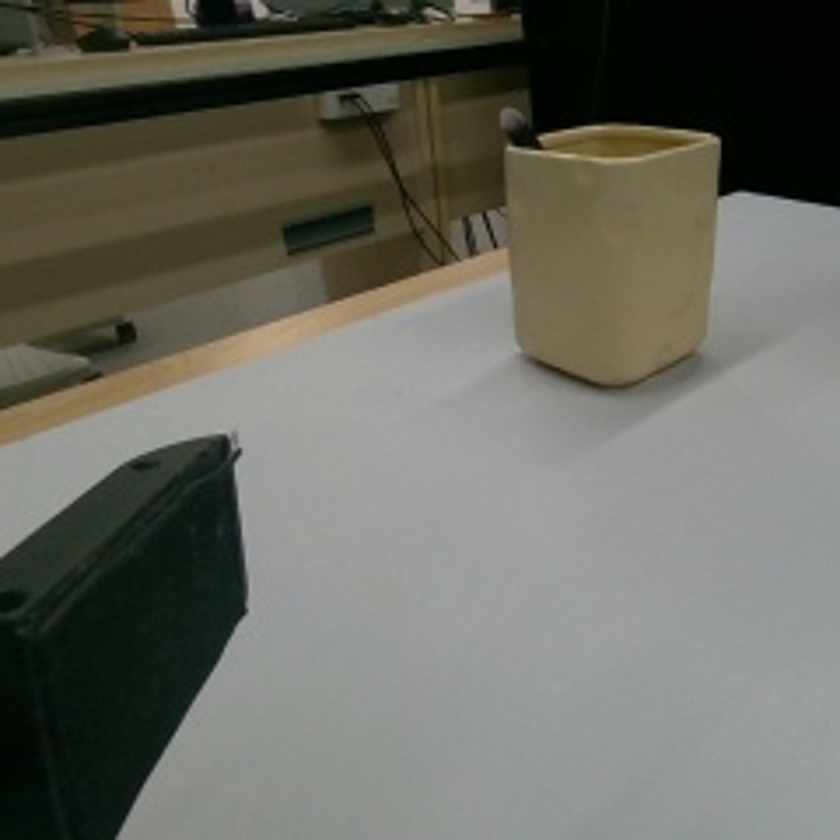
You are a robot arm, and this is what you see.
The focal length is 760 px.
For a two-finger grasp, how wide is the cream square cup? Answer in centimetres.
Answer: 9.7cm
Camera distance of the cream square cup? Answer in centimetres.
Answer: 31.7cm
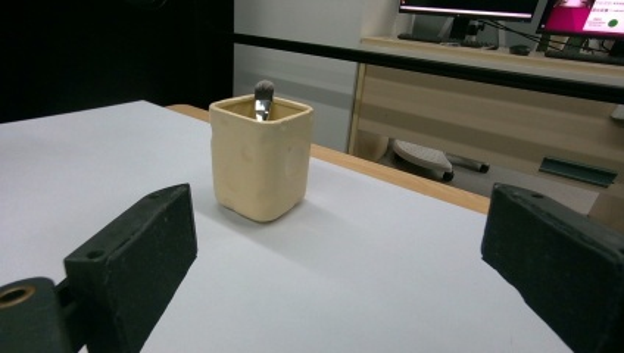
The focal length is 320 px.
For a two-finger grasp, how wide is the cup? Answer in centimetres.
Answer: 9.4cm
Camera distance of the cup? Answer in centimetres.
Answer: 27.8cm
